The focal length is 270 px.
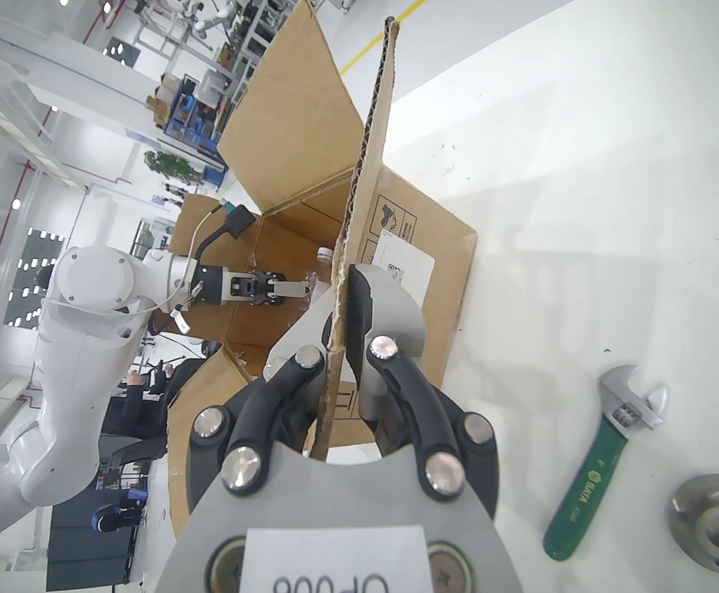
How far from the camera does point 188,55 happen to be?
420.1 cm

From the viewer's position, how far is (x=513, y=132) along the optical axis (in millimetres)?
295

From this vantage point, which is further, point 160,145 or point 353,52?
point 160,145

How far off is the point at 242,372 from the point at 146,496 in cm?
567.3

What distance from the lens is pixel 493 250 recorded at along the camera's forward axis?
0.285 meters

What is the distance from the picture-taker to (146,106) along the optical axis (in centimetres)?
419.9

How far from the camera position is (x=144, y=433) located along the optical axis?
1.536 m

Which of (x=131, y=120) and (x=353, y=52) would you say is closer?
(x=353, y=52)

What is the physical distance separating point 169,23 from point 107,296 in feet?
20.907

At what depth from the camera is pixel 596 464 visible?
0.174 meters

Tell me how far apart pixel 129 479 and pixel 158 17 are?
7495 mm

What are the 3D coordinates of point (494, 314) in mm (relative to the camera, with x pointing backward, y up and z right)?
(-268, -25, 147)

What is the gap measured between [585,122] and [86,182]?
777.2 centimetres

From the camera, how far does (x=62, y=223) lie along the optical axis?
5269 millimetres

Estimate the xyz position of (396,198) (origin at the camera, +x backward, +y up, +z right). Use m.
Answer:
(-0.222, 0.076, 0.039)

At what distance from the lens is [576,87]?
0.248 metres

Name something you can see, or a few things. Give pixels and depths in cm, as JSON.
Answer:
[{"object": "green-handled wrench", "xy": [595, 466], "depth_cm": 17.3}]

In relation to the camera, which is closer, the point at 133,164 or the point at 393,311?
the point at 393,311
